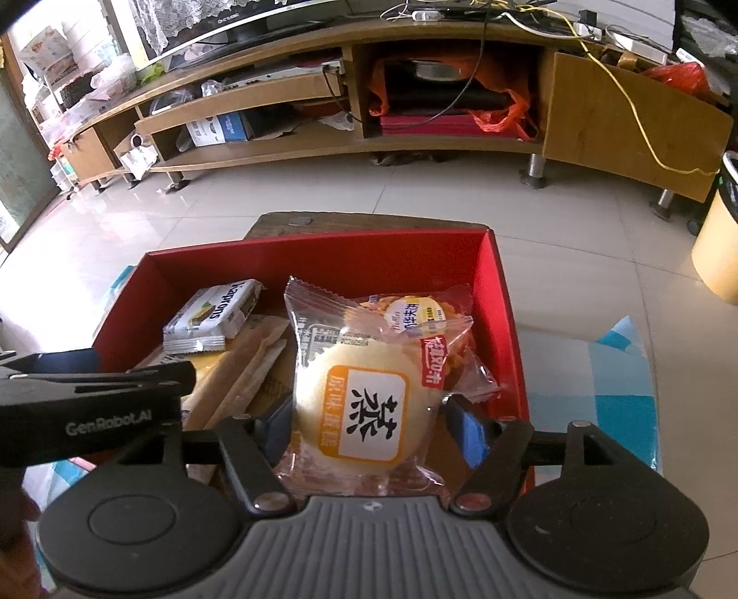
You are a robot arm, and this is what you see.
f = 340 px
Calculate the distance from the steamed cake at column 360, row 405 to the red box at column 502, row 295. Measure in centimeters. Looks like 10.3 cm.
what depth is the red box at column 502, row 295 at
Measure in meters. Roughly 0.174 m.
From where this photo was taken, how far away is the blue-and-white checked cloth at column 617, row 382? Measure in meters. 0.195 m, roughly.
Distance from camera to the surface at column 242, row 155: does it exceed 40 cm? Yes.
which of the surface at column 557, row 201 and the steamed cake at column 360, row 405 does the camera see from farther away The surface at column 557, row 201, by depth.
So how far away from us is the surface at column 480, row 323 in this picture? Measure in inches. Close to 8.6 in.
